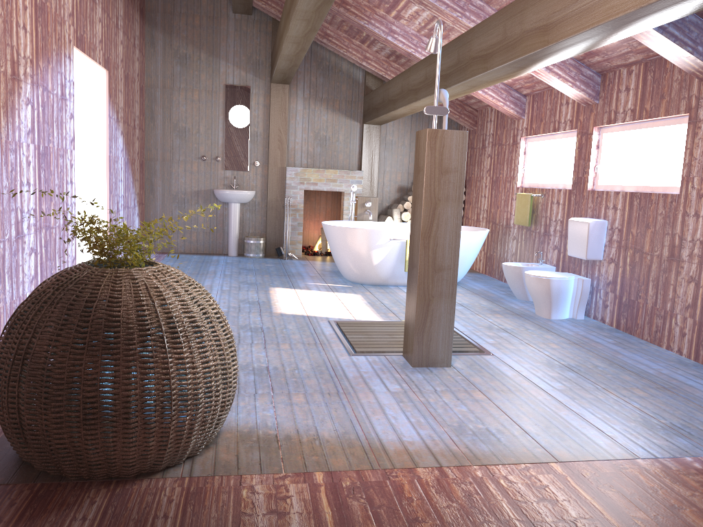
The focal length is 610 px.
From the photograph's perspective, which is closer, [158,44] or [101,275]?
[101,275]

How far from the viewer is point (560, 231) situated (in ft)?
20.3

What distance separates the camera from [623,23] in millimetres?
3008

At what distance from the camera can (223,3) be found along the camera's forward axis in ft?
27.7

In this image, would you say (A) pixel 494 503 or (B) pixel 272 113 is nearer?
(A) pixel 494 503

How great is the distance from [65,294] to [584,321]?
177 inches

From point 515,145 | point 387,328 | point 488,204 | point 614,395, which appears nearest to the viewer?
point 614,395

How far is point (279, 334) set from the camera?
4481 mm

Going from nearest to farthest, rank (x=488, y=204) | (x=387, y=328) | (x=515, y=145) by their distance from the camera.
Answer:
(x=387, y=328)
(x=515, y=145)
(x=488, y=204)

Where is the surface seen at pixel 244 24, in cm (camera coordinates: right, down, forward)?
(-150, -335, 852)

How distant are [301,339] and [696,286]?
2.82 metres

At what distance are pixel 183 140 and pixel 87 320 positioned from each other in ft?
22.4

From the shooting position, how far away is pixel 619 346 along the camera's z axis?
4600mm

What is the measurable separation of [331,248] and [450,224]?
3232mm

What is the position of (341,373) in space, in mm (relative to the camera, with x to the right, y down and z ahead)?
(-60, 659, 3643)

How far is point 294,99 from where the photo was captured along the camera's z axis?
8784 mm

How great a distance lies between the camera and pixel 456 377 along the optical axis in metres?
3.67

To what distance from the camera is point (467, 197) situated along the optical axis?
8.88 m

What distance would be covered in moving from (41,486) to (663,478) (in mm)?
2416

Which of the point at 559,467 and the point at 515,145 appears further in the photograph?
the point at 515,145

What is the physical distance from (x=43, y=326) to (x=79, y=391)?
0.93 ft

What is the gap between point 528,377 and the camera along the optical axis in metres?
3.74

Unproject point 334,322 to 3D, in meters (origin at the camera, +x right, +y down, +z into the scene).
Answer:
(-0.14, 0.48, 4.93)
